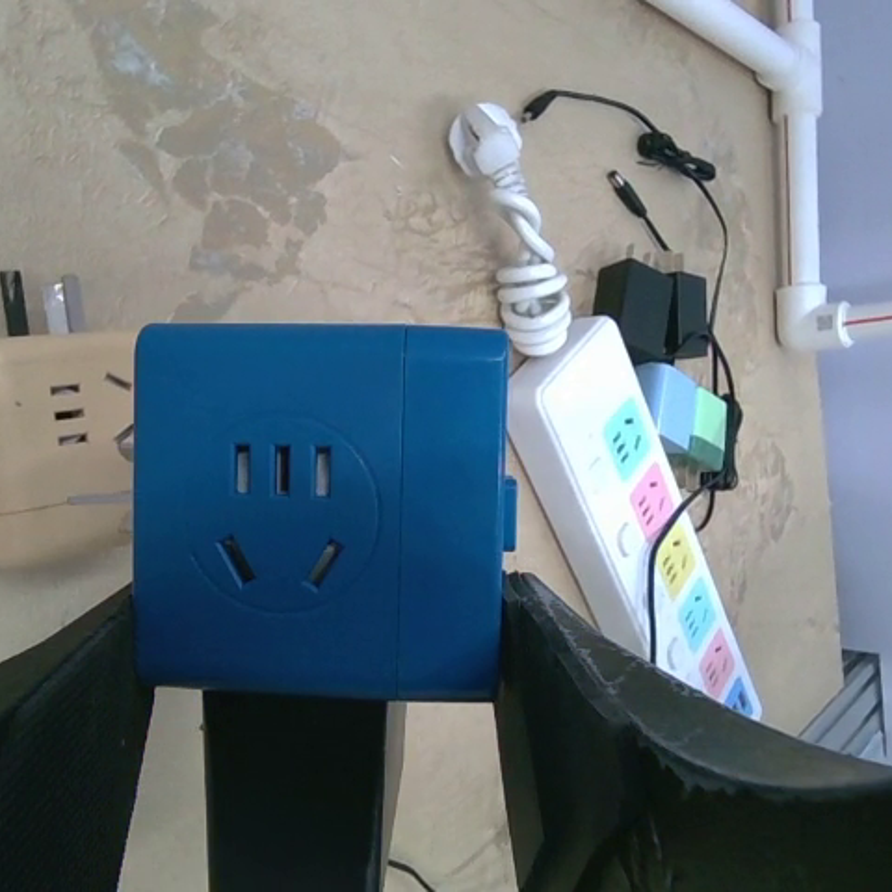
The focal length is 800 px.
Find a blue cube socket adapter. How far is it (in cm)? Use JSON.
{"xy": [320, 484], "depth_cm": 12.0}
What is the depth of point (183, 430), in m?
0.121
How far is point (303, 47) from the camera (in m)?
0.320
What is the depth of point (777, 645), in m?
0.608
